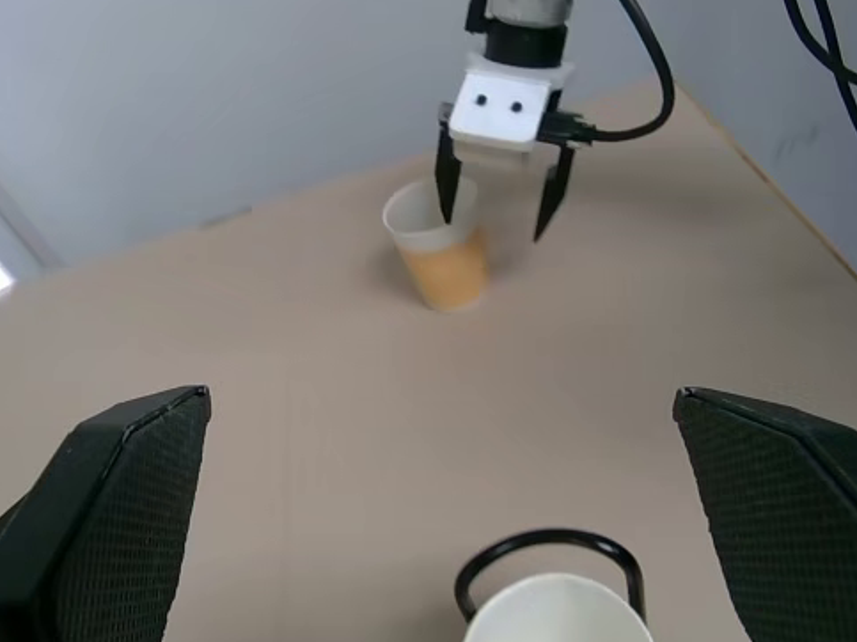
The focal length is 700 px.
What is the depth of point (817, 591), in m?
0.071
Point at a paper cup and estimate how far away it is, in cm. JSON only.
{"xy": [446, 259], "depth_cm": 48.9}
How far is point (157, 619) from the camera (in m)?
0.080
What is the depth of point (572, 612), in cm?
27.9
